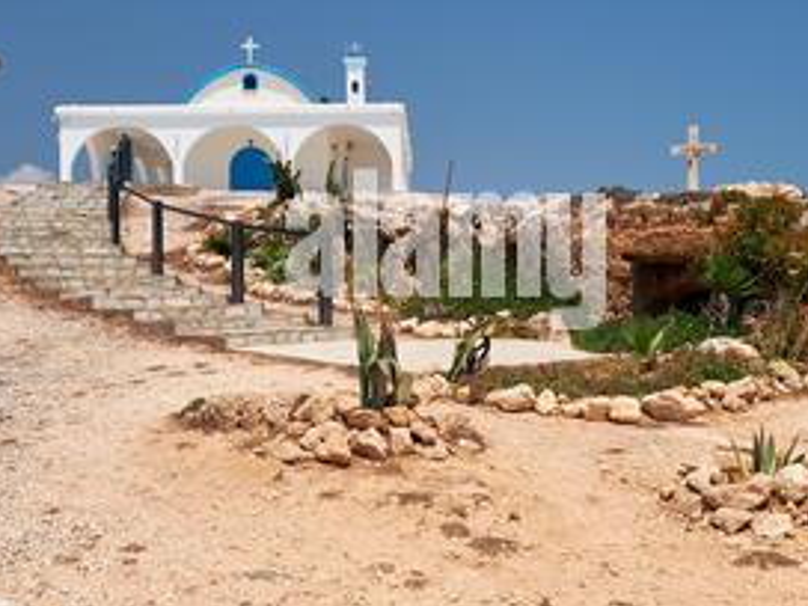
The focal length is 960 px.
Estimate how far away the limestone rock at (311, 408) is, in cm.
651.4
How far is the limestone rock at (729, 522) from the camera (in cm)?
576.6
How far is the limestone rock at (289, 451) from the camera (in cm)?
610.5
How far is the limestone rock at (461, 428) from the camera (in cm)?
658.2
